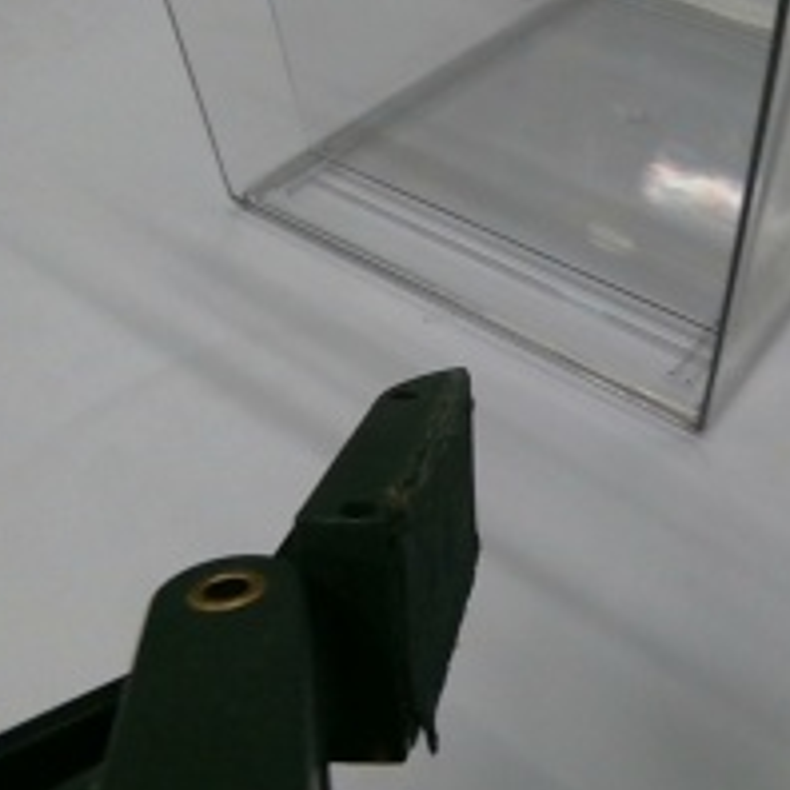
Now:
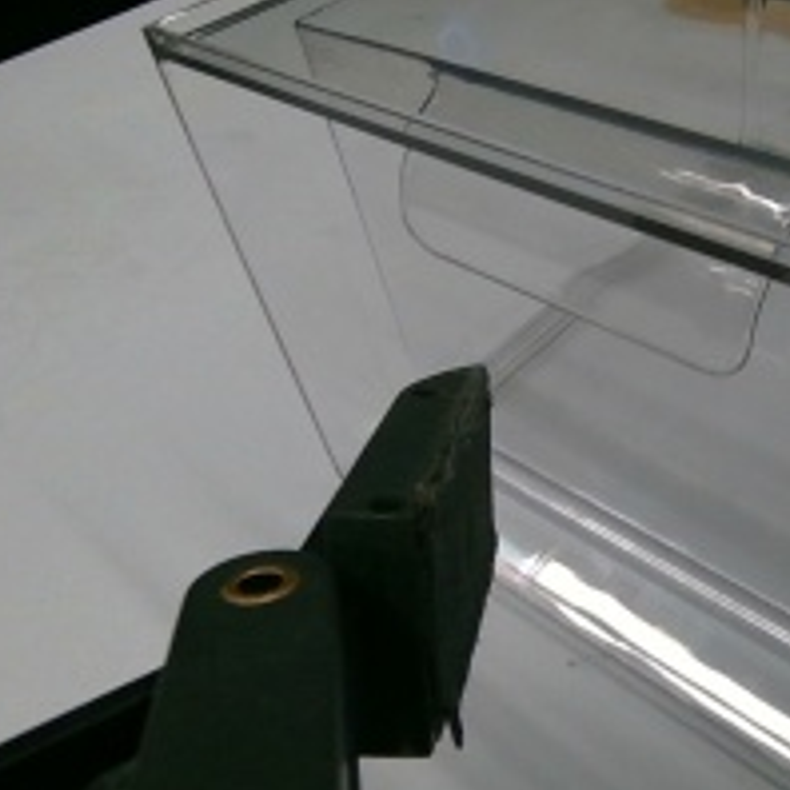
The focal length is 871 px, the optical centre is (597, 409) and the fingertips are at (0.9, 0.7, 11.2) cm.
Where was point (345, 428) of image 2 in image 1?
[241, 154]
